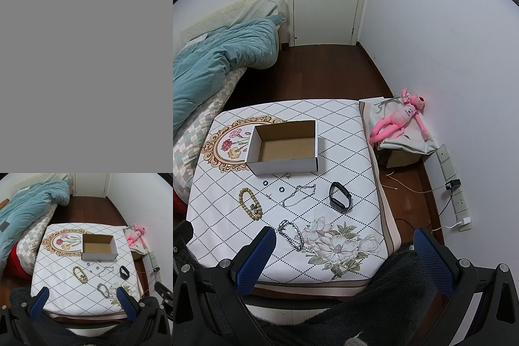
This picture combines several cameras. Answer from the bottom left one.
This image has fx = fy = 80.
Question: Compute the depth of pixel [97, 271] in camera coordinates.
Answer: ~40.1 cm

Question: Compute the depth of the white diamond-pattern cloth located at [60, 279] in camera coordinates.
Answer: ~36.6 cm

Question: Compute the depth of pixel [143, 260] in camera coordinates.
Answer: ~86.6 cm

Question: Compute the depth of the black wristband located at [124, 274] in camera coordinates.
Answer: ~37.7 cm

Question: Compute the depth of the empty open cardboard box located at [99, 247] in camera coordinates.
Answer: ~46.5 cm

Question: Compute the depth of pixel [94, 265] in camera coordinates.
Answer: ~41.3 cm

